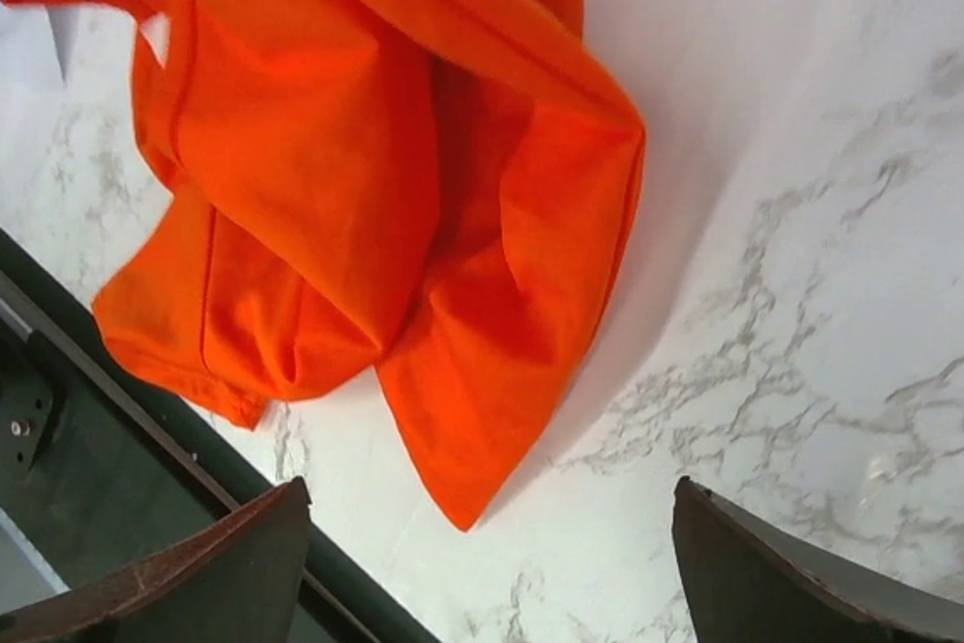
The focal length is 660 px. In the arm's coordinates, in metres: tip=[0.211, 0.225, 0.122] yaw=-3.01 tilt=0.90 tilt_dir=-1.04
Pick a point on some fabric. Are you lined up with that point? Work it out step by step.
Fabric: pixel (401, 178)
Going straight down, the gripper lands at: (625, 444)
Gap right in the picture: about -0.062 m
Gap up in the picture: about 0.094 m
Picture right, in the arm's axes = (cos(yaw), sin(yaw)) = (cos(-3.01), sin(-3.01)) = (-0.991, -0.131)
Picture up, in the arm's axes = (-sin(yaw), cos(yaw)) = (0.131, -0.991)
Move = gap right * picture right + gap up * picture up = -0.062 * (-0.991, -0.131) + 0.094 * (0.131, -0.991) = (0.074, -0.085) m
Target = tip + move = (0.211, 0.225) + (0.074, -0.085) = (0.285, 0.140) m
Length of the move = sqrt(0.074^2 + (-0.085)^2) = 0.113 m
Lined up (within 0.02 m)? 0.113 >= 0.02, so no
